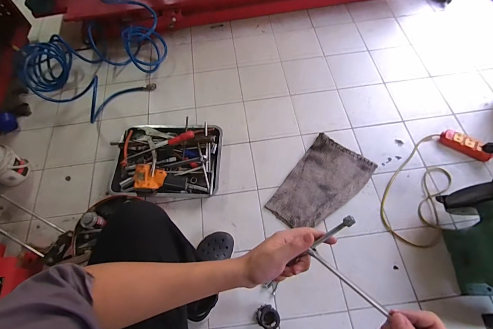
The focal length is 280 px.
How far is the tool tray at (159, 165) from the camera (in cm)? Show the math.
Edge pixels: (116, 160), (219, 161)
Actual size ≈ 37.2 cm
Size in the image = √((219 - 116)² + (161 - 160)²) = 103 px
Distance = focal length · actual size / size in the image = 280 · 37.2 / 103 = 101.1 cm
